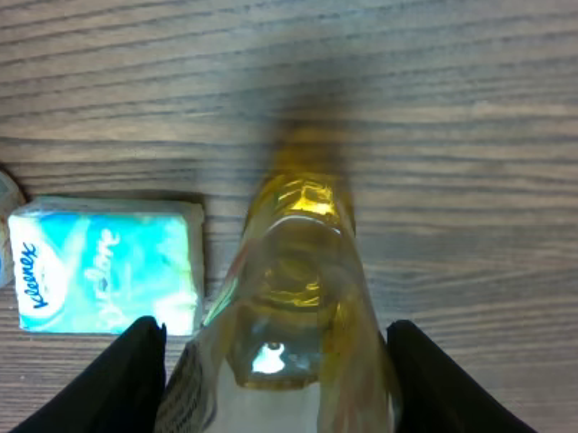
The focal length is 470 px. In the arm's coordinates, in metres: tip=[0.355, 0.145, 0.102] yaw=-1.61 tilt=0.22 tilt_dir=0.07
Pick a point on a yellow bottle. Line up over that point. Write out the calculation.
Yellow bottle: at (283, 370)
Where the gripper would land: (288, 343)
Offset right in the image ~ -0.001 m
Offset up in the image ~ 0.000 m
Image right, in the arm's axes = (cos(yaw), sin(yaw)) = (cos(-1.61), sin(-1.61)) = (-0.039, -0.999)
Image up, in the arm's axes = (-sin(yaw), cos(yaw)) = (0.999, -0.039)
Move = offset right * image right + offset up * image up = -0.001 * (-0.039, -0.999) + 0.000 * (0.999, -0.039) = (0.000, 0.001) m
Target = tip + move = (0.355, 0.145) + (0.000, 0.001) = (0.355, 0.146) m
Distance to move = sqrt(0.000**2 + 0.001**2) = 0.001 m
Lined up to begin with (within 0.02 m)? 0.001 < 0.02, so yes
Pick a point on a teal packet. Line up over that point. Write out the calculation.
Teal packet: at (108, 253)
Where the gripper would land: (288, 343)
Offset right in the image ~ -0.072 m
Offset up in the image ~ -0.015 m (measured in the arm's xy plane; from this camera angle, the point appears above the landing spot)
Image right, in the arm's axes = (cos(yaw), sin(yaw)) = (cos(-1.61), sin(-1.61)) = (-0.039, -0.999)
Image up, in the arm's axes = (-sin(yaw), cos(yaw)) = (0.999, -0.039)
Move = offset right * image right + offset up * image up = -0.072 * (-0.039, -0.999) + (-0.015) * (0.999, -0.039) = (-0.012, 0.073) m
Target = tip + move = (0.355, 0.145) + (-0.012, 0.073) = (0.343, 0.218) m
Distance to move = sqrt((-0.012)**2 + 0.073**2) = 0.074 m
Lined up to begin with (within 0.02 m)? 0.074 >= 0.02, so no
